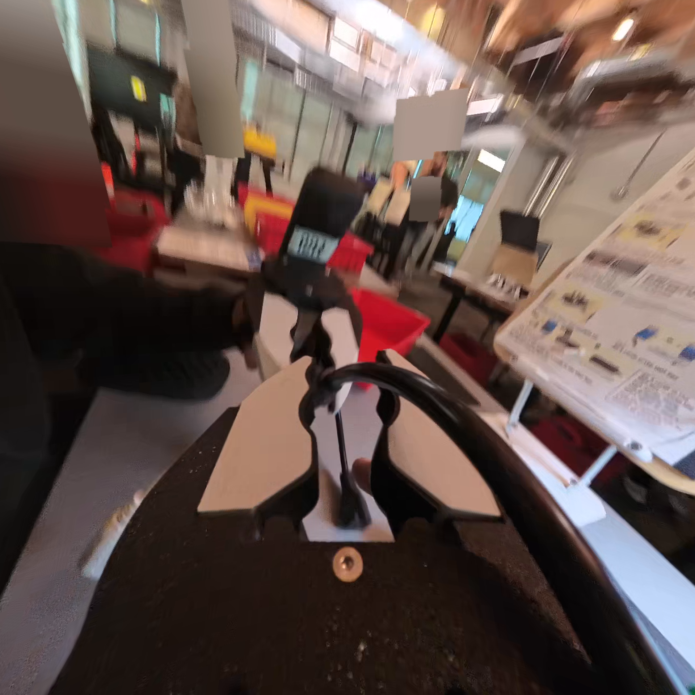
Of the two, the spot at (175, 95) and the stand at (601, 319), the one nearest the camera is the stand at (601, 319).
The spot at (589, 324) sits 0.46 m from the camera.
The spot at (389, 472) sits 0.07 m from the camera.
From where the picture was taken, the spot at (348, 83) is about 4.57 m away.
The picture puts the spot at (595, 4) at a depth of 2.59 m.
